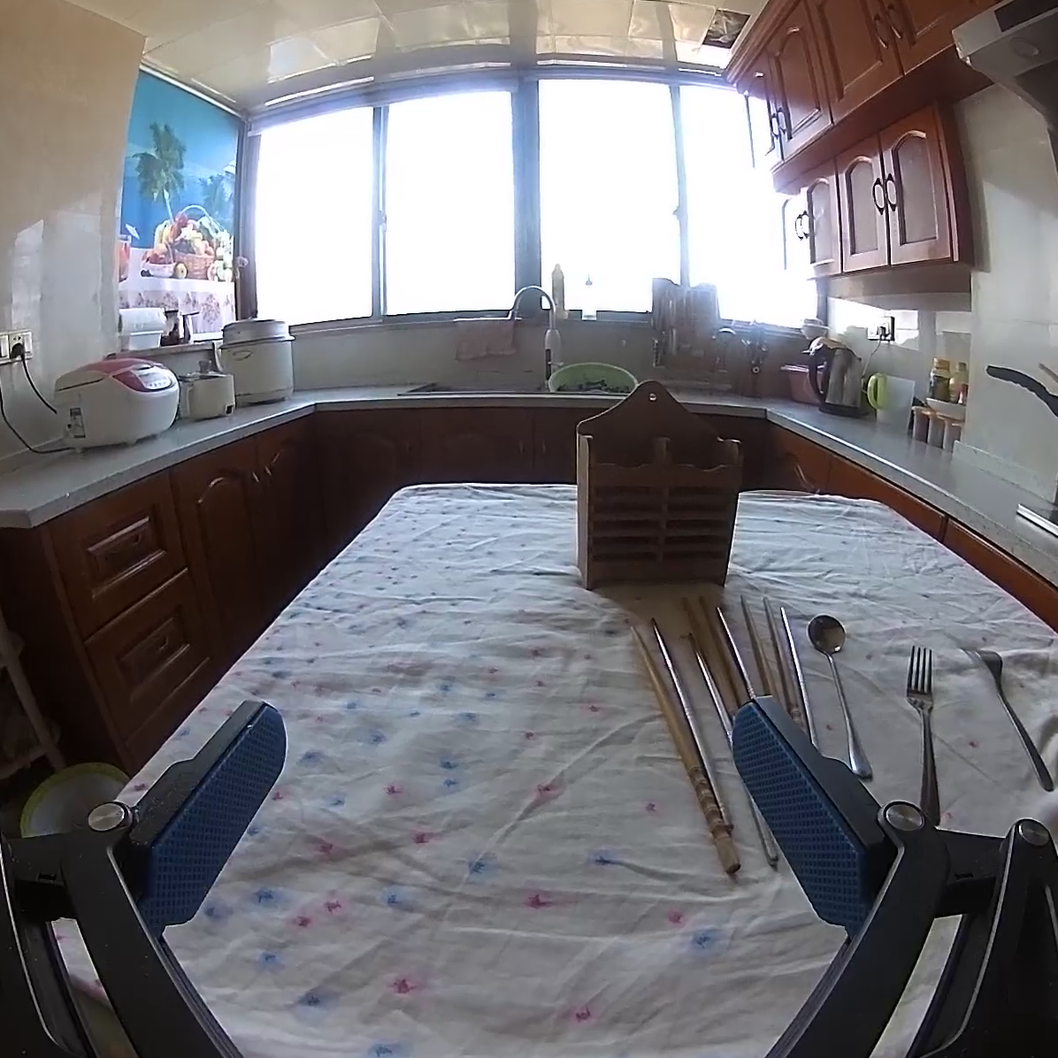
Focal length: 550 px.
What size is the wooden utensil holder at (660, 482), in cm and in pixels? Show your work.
True size ≈ 19.2 cm
Edges: (657, 382), (660, 582)
Apparent size = √((660 − 657)² + (582 − 382)²) = 200 px
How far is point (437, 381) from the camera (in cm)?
211.2
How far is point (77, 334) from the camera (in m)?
1.137
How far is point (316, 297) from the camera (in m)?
2.233
